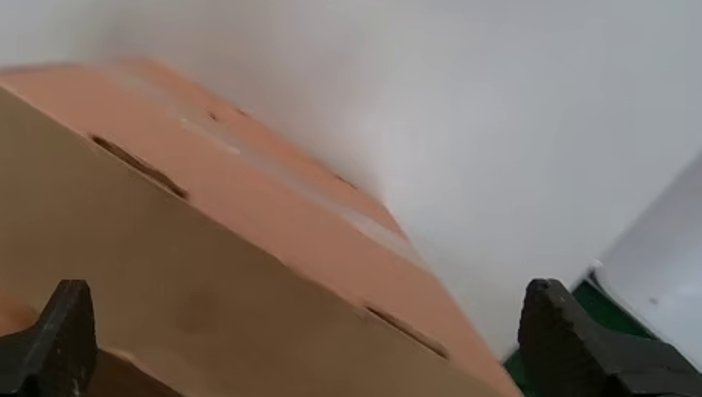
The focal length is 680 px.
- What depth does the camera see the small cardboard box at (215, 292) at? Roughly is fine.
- The distance from the camera to the small cardboard box at (215, 292) is 17 centimetres.
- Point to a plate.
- I can't answer that: there isn't a plate in the photo.
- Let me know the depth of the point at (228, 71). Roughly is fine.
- As far as I can tell, the point at (228, 71) is 35 centimetres from the camera.
